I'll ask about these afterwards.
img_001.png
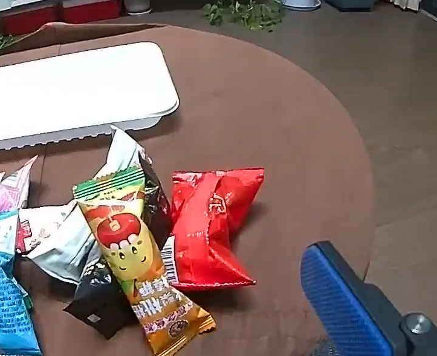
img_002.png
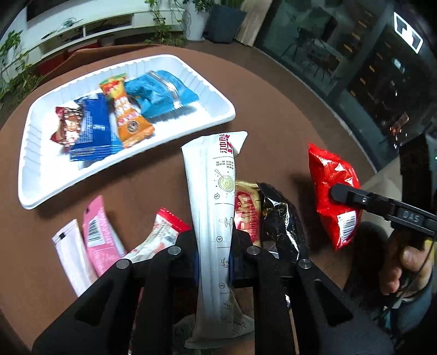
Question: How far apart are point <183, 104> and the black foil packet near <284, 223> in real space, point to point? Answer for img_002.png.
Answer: Straight line: 18.7 centimetres.

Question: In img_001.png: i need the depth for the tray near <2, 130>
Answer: The depth is 36.5 centimetres.

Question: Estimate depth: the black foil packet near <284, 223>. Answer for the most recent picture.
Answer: That's 14.8 centimetres.

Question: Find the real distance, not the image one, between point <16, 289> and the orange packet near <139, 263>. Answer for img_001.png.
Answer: About 8.6 centimetres.

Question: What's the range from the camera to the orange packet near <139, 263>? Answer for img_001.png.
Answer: It's roughly 19.5 centimetres from the lens.

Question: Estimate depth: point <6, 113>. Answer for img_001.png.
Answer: Approximately 38.9 centimetres.

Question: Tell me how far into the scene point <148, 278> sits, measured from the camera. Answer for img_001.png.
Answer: It's 19.7 centimetres away.

